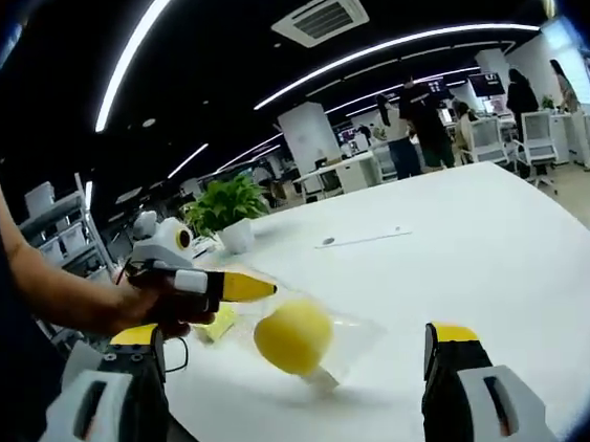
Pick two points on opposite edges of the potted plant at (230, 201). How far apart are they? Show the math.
Real size ≈ 27.1 cm
Endpoints: (214, 233), (244, 176)
Size in pixels = sqrt((244 - 214)^2 + (233 - 176)^2) = 64 px
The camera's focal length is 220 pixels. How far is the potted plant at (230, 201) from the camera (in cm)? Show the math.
Depth = focal length * real size / size in pixels = 220 * 27.1 / 64 = 93.2 cm
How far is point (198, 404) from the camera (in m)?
0.240
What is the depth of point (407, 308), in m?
0.289
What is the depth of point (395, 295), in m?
0.327
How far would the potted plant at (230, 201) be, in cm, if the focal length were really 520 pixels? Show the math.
Depth = focal length * real size / size in pixels = 520 * 27.1 / 64 = 220.2 cm
